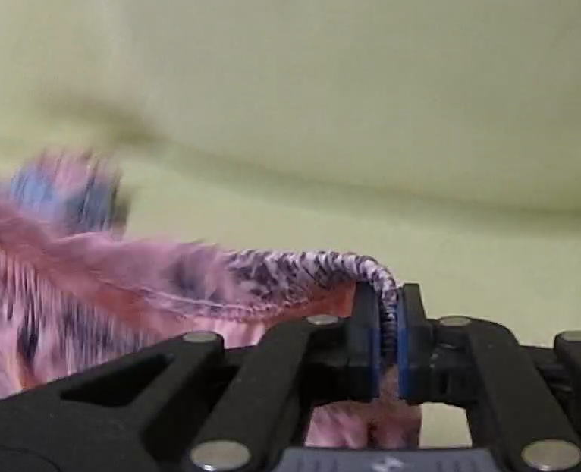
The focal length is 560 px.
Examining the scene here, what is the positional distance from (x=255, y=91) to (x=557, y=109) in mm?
353

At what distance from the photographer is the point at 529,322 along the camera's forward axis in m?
0.48

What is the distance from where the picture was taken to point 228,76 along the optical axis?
0.69 metres

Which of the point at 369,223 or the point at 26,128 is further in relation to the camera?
the point at 26,128

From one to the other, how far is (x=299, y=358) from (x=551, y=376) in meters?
0.04

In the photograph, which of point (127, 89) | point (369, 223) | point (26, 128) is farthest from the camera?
point (26, 128)

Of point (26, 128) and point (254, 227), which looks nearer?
point (254, 227)

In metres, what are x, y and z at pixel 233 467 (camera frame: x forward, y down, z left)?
(0.062, 0.026, 0.007)

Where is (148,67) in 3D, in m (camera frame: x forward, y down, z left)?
(0.766, -0.229, 0.205)

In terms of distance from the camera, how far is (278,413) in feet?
0.24

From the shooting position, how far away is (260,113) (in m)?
0.69

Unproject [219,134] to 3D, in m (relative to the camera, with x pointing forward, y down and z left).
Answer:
(0.754, -0.133, 0.096)

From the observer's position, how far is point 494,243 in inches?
22.97

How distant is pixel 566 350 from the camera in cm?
8.3

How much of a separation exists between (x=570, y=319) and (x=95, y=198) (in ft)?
1.81

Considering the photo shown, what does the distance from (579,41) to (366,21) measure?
21.3cm

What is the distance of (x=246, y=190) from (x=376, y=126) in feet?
0.71

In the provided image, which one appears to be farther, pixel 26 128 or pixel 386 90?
pixel 26 128

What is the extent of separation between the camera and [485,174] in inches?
22.61

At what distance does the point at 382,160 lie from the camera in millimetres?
633

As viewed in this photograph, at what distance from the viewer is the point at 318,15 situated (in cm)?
57.2

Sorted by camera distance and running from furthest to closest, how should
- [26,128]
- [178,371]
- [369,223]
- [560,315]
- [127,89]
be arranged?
[26,128] > [127,89] > [369,223] > [560,315] > [178,371]

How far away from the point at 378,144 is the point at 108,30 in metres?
0.45
